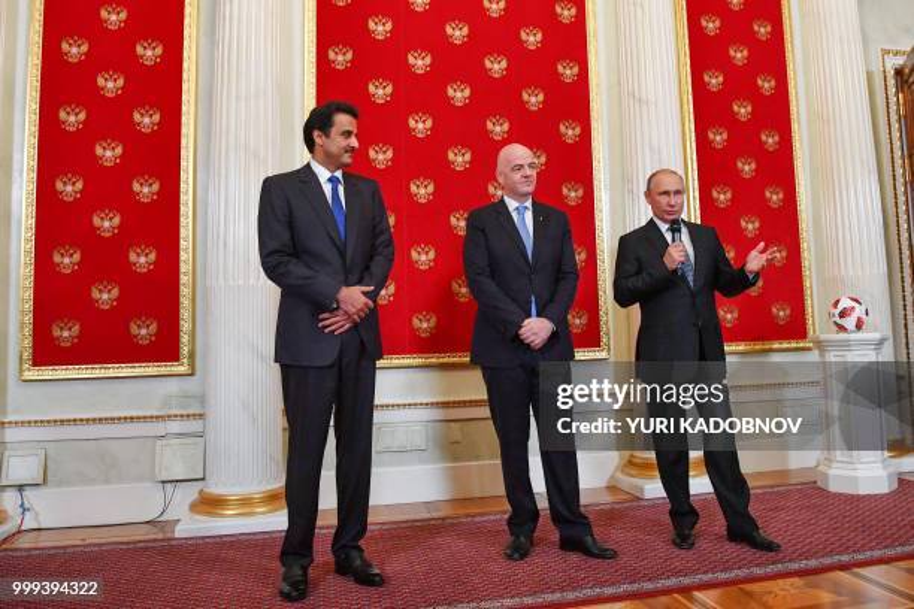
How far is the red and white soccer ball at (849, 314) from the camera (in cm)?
357.8
